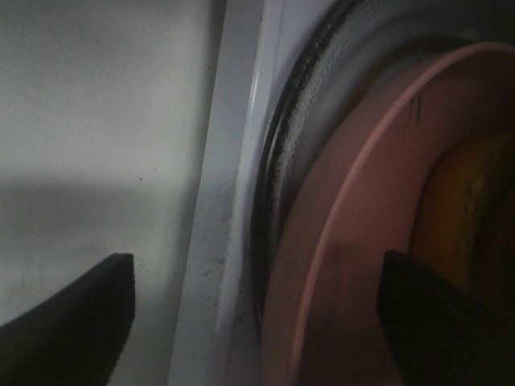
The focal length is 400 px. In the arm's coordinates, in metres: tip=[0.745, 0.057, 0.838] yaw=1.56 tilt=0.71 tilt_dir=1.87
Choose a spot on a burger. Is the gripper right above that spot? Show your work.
Burger: at (471, 200)
Spot straight below the gripper: (160, 233)
Error right in the image ~ 0.102 m
Error up in the image ~ 0.014 m
Image right, in the arm's axes = (cos(yaw), sin(yaw)) = (cos(1.56), sin(1.56)) = (0.011, 1.000)
Image up, in the arm's axes = (-sin(yaw), cos(yaw)) = (-1.000, 0.011)
Move = error right * image right + error up * image up = 0.102 * (0.011, 1.000) + 0.014 * (-1.000, 0.011) = (-0.013, 0.102) m
New position = tip + move = (0.745, 0.057) + (-0.013, 0.102) = (0.732, 0.159) m
Length of the move = sqrt((-0.013)**2 + 0.102**2) = 0.103 m
Lined up (within 0.02 m)? 0.103 >= 0.02, so no
